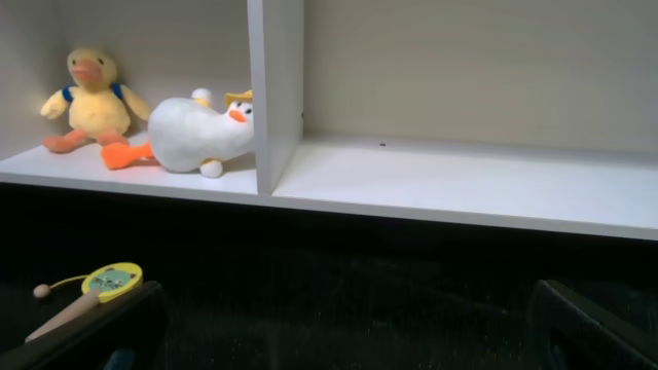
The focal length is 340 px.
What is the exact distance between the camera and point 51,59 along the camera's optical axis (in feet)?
1.368

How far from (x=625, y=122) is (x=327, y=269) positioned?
449 millimetres

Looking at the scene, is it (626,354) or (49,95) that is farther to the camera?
(49,95)

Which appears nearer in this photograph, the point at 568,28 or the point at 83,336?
the point at 83,336

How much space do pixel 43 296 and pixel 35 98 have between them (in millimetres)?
243

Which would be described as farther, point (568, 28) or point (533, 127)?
point (533, 127)

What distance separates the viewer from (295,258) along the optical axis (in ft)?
1.229

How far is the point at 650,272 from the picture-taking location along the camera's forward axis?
1.217 feet

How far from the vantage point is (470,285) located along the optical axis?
345 mm

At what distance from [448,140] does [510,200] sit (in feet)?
0.575

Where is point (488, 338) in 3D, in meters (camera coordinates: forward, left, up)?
(0.290, -0.140, -0.130)

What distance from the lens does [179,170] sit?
0.352 metres

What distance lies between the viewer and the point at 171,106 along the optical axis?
333 mm

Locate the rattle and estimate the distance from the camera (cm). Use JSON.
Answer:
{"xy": [87, 288], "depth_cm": 31.0}

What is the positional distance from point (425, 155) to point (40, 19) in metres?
0.494

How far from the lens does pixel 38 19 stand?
396 mm

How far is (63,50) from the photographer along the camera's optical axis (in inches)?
17.01

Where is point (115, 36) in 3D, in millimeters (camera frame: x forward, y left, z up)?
(429, 272, 195)
